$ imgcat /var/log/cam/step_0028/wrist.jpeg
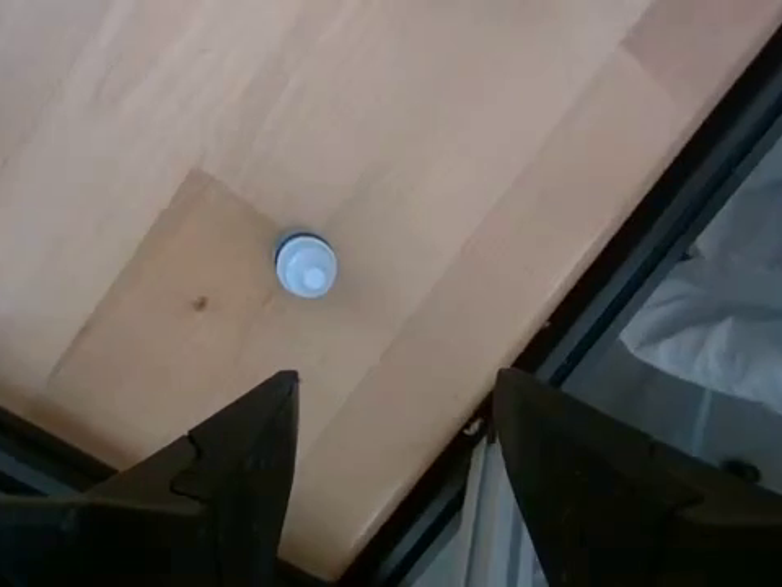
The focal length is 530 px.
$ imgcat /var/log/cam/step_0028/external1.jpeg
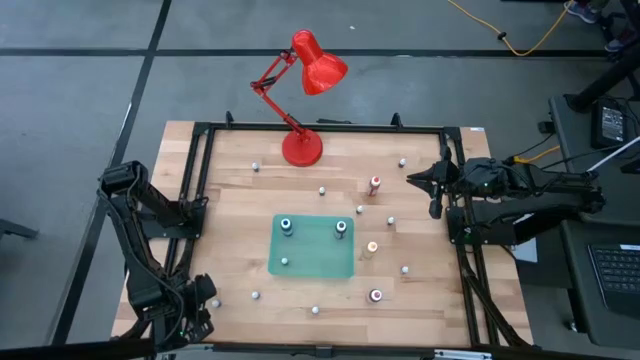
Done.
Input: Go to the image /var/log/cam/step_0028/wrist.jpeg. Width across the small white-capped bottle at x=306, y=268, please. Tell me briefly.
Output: About 19 millimetres across.
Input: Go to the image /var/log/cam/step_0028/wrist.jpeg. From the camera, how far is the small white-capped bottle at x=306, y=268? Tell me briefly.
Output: About 155 millimetres.
